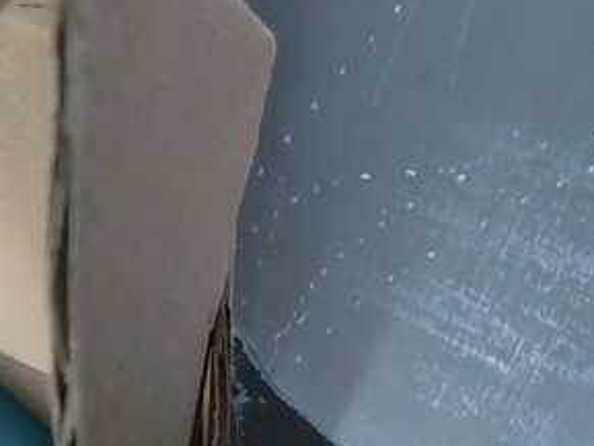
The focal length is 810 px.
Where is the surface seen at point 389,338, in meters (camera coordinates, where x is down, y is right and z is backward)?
(0.042, 0.033, -0.299)

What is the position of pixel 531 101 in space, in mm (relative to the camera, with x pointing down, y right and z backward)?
(-41, 79, -282)

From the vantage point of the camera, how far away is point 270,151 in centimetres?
29.2

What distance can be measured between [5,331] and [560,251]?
0.19 meters

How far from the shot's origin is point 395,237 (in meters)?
0.29

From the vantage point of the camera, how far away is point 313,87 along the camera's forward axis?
0.946 ft

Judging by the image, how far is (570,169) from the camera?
284mm

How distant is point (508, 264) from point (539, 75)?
6.6cm

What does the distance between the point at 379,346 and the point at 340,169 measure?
0.218 feet

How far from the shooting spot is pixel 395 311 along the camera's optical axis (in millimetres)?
297

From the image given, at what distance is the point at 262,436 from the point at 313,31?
214 millimetres

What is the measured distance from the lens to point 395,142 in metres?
0.29

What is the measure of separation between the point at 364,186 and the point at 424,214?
2.3 centimetres

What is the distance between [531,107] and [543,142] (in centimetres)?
1.3

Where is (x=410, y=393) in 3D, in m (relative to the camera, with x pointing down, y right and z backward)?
(0.063, 0.041, -0.301)

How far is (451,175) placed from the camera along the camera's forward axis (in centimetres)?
28.8

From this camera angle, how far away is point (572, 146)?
0.28 meters

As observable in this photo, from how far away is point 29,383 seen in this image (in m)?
0.31
